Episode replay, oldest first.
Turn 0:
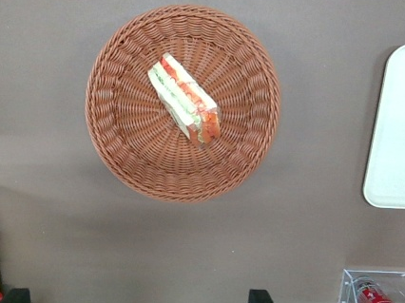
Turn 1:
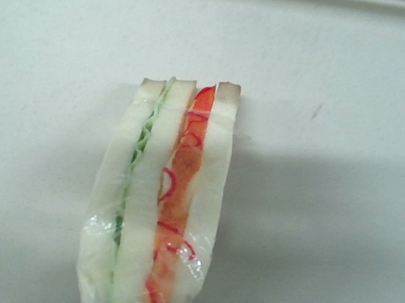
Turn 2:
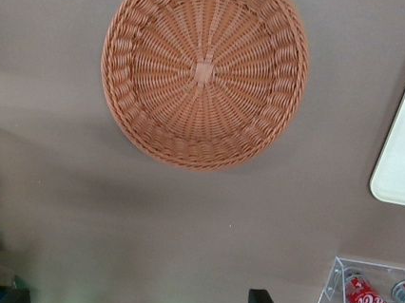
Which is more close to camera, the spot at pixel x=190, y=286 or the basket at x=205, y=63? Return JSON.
{"estimate": "basket at x=205, y=63"}
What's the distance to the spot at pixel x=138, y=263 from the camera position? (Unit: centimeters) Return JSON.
{"estimate_cm": 67.9}
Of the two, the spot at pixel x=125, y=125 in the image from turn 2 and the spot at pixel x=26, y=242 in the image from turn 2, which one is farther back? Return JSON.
{"estimate": "spot at pixel x=26, y=242 in the image from turn 2"}
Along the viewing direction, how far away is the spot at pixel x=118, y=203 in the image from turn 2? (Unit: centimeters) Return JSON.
{"estimate_cm": 64.6}
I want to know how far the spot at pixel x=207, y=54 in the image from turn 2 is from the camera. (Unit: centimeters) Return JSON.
{"estimate_cm": 57.1}
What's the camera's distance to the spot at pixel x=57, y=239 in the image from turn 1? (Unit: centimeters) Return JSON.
{"estimate_cm": 20.7}
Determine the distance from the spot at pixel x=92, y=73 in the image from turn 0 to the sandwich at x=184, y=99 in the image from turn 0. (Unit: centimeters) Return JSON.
{"estimate_cm": 15.0}
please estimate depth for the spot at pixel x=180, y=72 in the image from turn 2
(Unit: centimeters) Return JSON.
{"estimate_cm": 57.6}
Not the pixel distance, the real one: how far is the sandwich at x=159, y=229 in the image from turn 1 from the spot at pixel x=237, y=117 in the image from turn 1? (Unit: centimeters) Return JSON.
{"estimate_cm": 10.0}
